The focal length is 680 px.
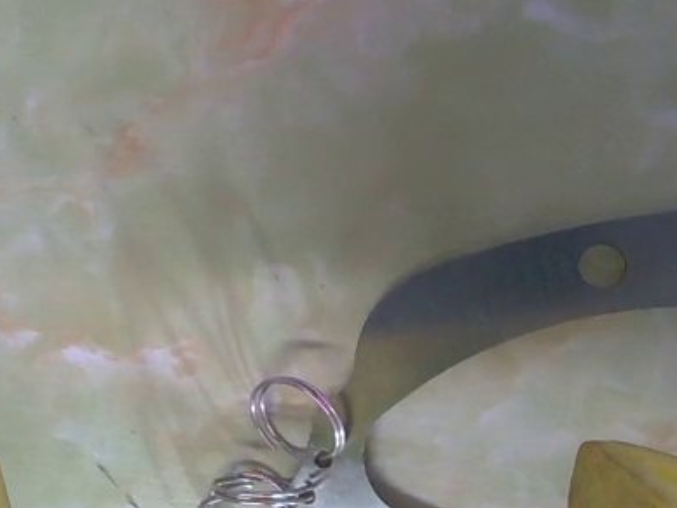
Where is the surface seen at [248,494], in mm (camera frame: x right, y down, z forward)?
(-23, 60, 171)

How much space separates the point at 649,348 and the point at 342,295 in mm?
66

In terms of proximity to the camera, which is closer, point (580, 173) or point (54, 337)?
point (580, 173)

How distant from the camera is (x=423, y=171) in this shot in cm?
15.9

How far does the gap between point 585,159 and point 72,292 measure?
134mm

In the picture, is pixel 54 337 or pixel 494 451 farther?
pixel 54 337

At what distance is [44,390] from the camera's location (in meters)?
0.185

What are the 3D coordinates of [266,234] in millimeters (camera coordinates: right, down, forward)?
(-18, -5, 168)

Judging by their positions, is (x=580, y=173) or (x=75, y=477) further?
(x=75, y=477)

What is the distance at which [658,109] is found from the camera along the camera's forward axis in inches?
5.78

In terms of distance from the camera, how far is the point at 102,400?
18.1 centimetres

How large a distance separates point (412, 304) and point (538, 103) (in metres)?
0.053

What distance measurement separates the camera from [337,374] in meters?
0.165

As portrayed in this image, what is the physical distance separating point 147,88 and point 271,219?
0.164 ft

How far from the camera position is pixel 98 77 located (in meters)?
0.179

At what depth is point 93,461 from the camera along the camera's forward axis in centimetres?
18.2

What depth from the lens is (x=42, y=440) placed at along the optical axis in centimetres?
18.5

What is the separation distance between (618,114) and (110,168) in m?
0.125

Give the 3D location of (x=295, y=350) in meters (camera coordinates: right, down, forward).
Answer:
(-0.011, 0.023, 0.167)

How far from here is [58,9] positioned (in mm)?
182

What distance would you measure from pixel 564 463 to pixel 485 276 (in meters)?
0.043
